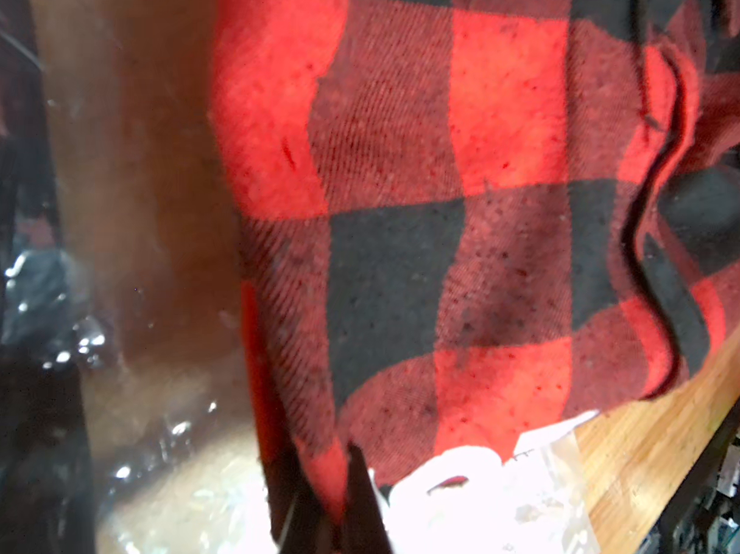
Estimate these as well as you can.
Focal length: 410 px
Order point (546, 300) and point (111, 52) by distance to the camera: which is closest?
A) point (546, 300) B) point (111, 52)
=> B
Order point (513, 515) and point (667, 478) by distance to the camera: which is closest?
A) point (667, 478) B) point (513, 515)
=> B
Order point (197, 329) and point (41, 204) by distance to the camera: which is closest?
A) point (41, 204) B) point (197, 329)
=> A
Quick one: depth of point (70, 247)?
A) 0.144 m B) 0.042 m C) 0.078 m
=> C
What's the 3D distance point (197, 329) to point (546, 300)?
A) 0.046 m B) 0.153 m C) 0.068 m D) 0.102 m
=> D
